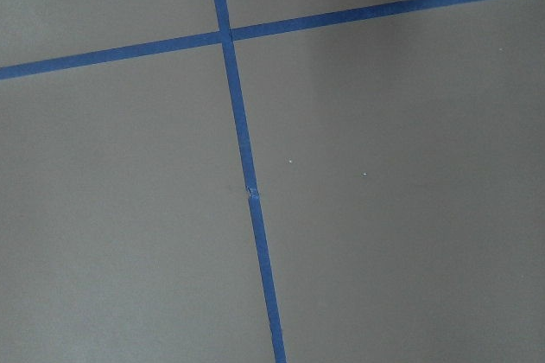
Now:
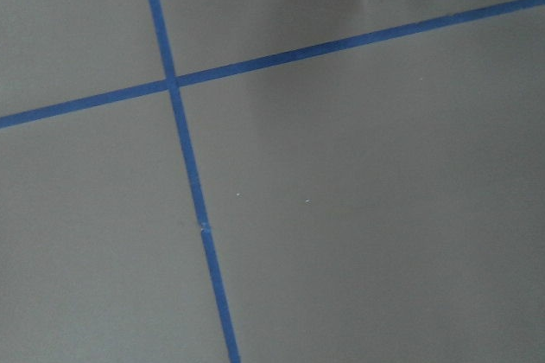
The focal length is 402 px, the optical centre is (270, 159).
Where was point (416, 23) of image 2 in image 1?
out of view
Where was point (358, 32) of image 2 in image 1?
out of view
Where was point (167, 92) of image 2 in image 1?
[219, 45]
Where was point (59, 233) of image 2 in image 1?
[98, 190]
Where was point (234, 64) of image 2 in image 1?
[295, 19]
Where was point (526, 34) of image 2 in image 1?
out of view
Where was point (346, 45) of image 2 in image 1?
[420, 5]
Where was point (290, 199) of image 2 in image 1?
[344, 170]
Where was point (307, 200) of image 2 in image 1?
[361, 174]
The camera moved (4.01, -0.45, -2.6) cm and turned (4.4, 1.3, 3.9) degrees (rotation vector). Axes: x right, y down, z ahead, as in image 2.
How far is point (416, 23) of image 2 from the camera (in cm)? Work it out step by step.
Same point in image 1: out of view, so can't triangulate
Depth by eye ≈ 38.3 cm
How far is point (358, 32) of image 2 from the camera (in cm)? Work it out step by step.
Same point in image 1: out of view, so can't triangulate
Depth by eye ≈ 38.0 cm
